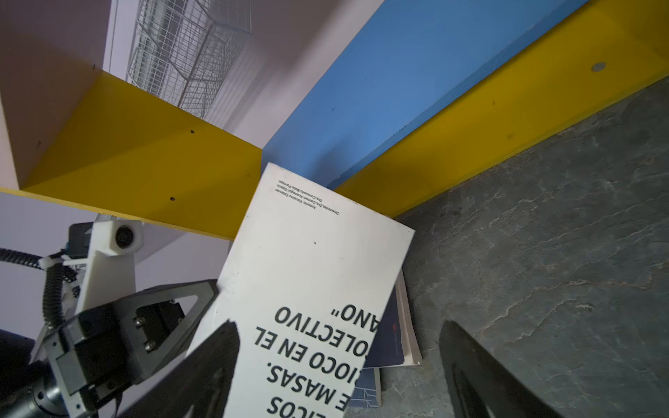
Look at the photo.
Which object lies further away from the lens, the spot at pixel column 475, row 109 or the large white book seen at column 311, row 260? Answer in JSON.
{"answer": "spot at pixel column 475, row 109"}
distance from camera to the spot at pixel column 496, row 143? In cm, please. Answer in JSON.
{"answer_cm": 28.2}
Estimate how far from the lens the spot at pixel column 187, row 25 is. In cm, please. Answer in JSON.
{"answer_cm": 44.1}
